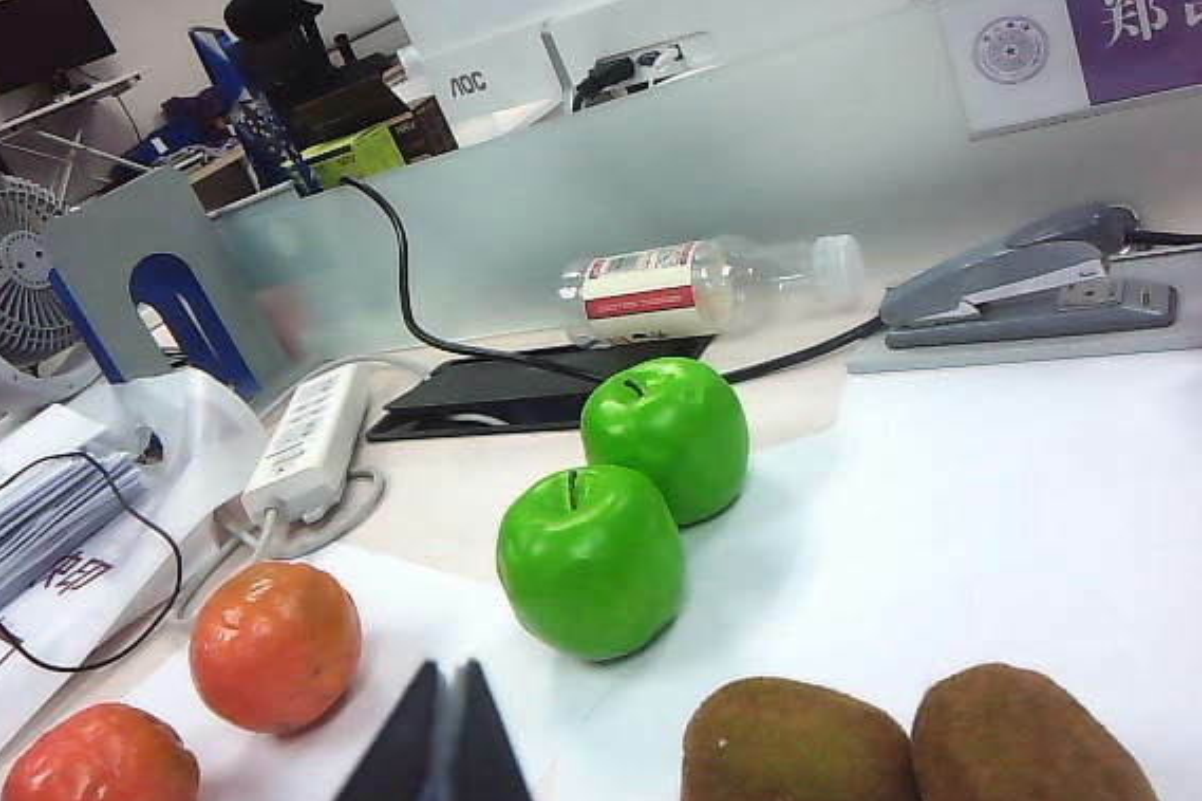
### From the grey stapler located at x=1040, y=282 to the power strip located at x=298, y=480: what is the 3D move in camera-relative left/right, up/down and forward/back?
40.6 cm left, 12.7 cm down, 15.1 cm forward

### Given that the power strip won't move, must the plastic bottle go left or right to reach it?
left

### Is the plastic bottle too wide to fit between the fingers when they open to 3 cm? Answer yes or no.
yes

